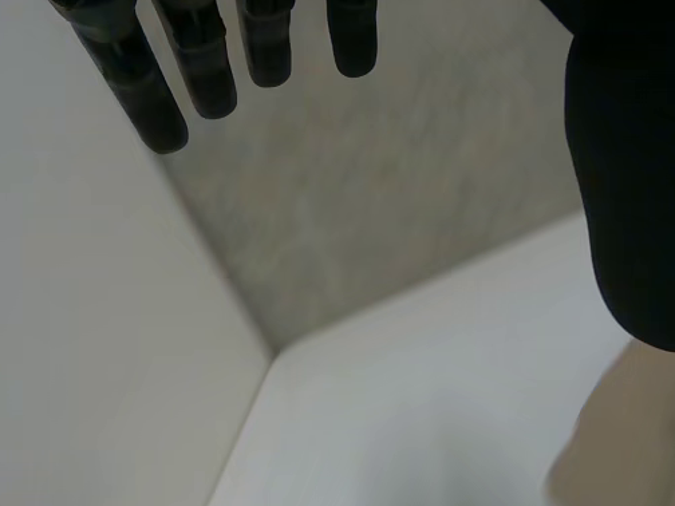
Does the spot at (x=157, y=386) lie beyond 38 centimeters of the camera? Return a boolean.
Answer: True
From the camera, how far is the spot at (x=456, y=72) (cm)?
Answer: 66.4 centimeters.
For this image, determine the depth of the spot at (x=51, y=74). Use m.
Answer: 0.622 meters.
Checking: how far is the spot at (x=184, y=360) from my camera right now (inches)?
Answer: 24.7 inches.
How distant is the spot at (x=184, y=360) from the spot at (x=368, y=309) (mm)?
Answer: 263 millimeters.
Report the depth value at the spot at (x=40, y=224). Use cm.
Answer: 53.0 centimeters.
